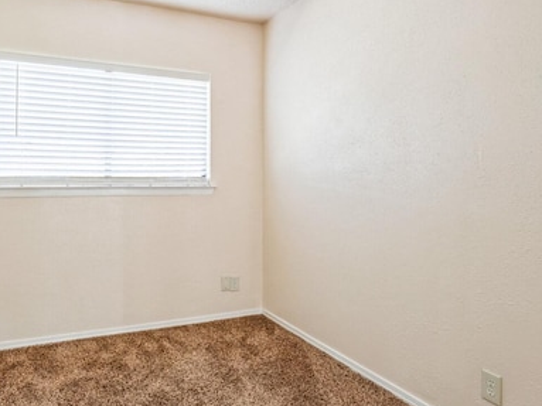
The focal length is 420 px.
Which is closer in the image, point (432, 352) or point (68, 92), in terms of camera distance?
point (432, 352)

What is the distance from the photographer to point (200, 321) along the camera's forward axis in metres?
3.27

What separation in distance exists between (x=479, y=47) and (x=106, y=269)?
8.48ft

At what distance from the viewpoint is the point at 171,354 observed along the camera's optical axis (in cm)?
267

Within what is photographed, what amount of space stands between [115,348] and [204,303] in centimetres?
79

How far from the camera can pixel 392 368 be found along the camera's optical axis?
7.53 ft

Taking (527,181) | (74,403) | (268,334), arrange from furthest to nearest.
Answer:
(268,334) → (74,403) → (527,181)

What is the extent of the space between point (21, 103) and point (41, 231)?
2.80 feet

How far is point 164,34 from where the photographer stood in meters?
3.08

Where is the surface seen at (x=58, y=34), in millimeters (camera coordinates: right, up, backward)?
(-1440, 1138, -2728)

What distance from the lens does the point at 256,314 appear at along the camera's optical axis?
11.5ft

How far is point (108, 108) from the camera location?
2923mm

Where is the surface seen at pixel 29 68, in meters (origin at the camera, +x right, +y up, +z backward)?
(-1.61, 0.89, -2.67)

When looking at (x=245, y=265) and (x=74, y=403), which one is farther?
(x=245, y=265)

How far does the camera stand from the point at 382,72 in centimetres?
231

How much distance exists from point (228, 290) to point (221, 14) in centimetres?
217

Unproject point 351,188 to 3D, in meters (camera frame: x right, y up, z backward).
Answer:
(0.47, 0.09, -2.57)

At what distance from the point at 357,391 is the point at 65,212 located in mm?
2135

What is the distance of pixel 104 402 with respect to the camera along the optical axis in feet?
6.75

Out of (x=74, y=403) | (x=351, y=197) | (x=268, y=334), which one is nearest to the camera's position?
(x=74, y=403)

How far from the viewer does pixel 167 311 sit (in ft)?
10.4

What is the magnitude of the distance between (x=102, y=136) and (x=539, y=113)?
8.31 feet

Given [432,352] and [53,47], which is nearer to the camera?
[432,352]
